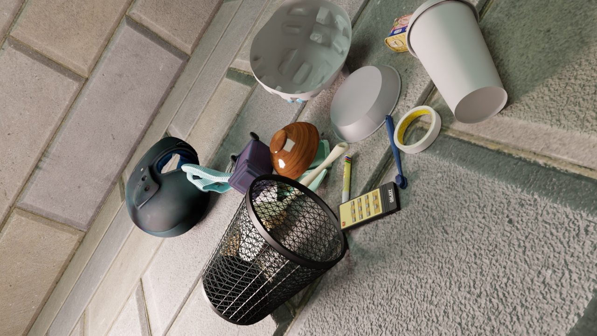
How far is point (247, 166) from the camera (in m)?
1.03
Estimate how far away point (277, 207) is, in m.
0.90
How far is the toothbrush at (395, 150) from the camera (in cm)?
82.9
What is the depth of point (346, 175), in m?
0.89
